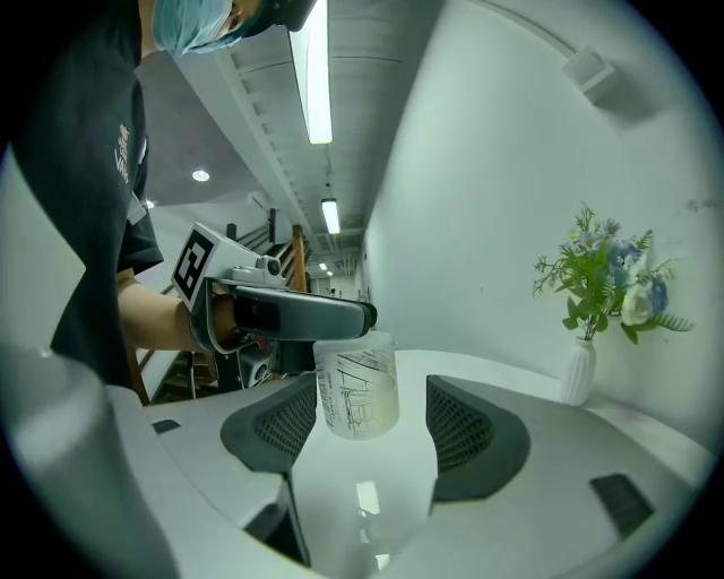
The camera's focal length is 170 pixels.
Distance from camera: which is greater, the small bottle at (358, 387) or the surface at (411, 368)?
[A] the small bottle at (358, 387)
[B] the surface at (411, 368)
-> [B] the surface at (411, 368)
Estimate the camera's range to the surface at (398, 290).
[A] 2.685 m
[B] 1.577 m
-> [B] 1.577 m
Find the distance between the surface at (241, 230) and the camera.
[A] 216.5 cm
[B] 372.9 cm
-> [B] 372.9 cm
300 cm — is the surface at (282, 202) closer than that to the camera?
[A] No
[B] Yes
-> [B] Yes
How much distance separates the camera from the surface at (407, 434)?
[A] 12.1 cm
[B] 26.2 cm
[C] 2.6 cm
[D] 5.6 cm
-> [B] 26.2 cm
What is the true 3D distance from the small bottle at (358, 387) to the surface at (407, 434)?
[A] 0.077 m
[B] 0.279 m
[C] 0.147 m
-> [B] 0.279 m
